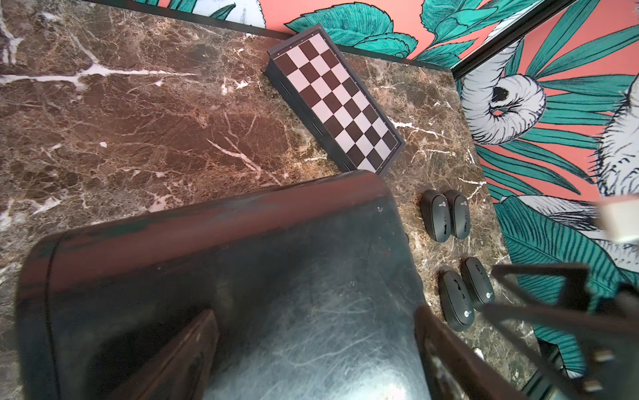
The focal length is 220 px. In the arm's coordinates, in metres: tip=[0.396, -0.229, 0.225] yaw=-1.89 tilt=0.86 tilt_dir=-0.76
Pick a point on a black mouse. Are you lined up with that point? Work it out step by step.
Black mouse: pixel (456, 300)
Spot straight below the gripper: (292, 310)
Offset right in the image ≈ 0.368 m
Offset up in the image ≈ -0.036 m, after correcting for the viewing angle (in raw pixels, the point is above the landing spot)
Image right, in the arm's axes = (cos(yaw), sin(yaw)) = (cos(-1.89), sin(-1.89)) = (-0.314, -0.949)
Image up, in the arm's axes = (-sin(yaw), cos(yaw)) = (0.949, -0.314)
Move = offset right × image right + offset up × image up = 0.368 × (-0.314, -0.949) + (-0.036) × (0.949, -0.314) = (-0.150, -0.338) m
Target = tip + move = (0.396, -0.229) + (-0.150, -0.338) = (0.246, -0.567) m
Distance to move = √((-0.150)² + (-0.338)²) = 0.370 m
Lined up (within 0.02 m)? 0.370 ≥ 0.02, so no
